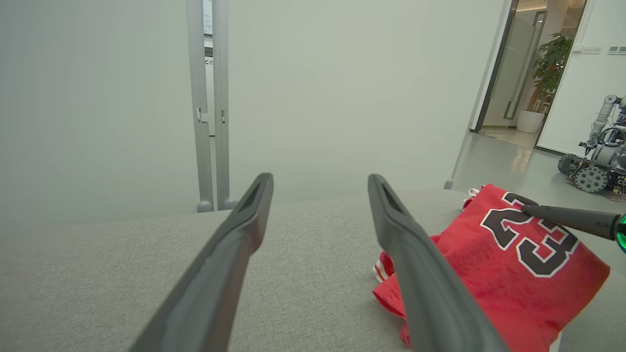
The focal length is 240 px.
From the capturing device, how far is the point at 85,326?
0.690 ft

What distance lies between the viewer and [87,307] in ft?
0.744

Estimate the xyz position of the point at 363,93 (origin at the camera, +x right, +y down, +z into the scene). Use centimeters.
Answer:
(16.9, -24.3, 77.5)

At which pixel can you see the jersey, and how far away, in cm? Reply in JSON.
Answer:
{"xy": [489, 274], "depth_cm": 26.4}

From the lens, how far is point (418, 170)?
1.002 meters

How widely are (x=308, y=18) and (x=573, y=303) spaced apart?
2.390 ft

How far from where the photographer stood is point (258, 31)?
598 mm

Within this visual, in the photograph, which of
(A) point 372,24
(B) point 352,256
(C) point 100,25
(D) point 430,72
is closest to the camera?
(B) point 352,256

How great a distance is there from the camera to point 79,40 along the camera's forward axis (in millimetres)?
469

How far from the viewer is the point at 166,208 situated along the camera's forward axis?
2.170 ft

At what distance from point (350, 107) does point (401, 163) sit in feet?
1.118

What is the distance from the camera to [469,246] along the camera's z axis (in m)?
0.278

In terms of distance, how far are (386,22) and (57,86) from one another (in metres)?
0.845

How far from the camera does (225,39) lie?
22.73 inches

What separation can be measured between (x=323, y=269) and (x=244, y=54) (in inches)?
21.58

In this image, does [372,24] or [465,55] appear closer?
[372,24]

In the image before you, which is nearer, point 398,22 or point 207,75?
point 207,75

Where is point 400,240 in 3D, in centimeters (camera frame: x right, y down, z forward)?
(2.9, 2.4, 7.7)

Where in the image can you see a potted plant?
(550, 64)
